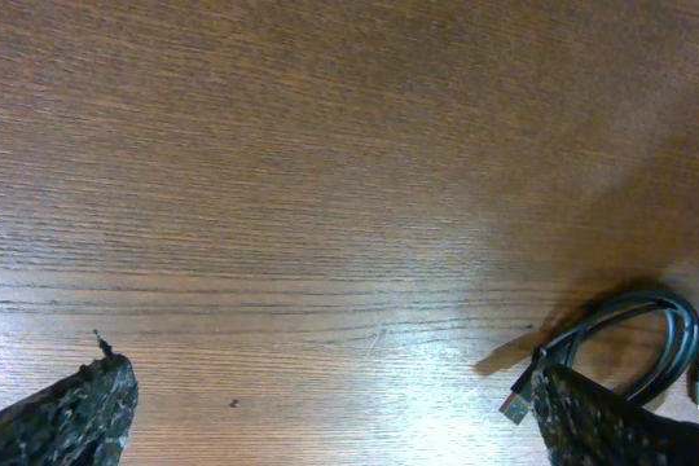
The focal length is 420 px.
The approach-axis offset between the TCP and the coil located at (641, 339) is 121 mm.
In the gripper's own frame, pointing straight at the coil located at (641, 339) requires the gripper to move down.
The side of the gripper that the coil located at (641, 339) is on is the right.
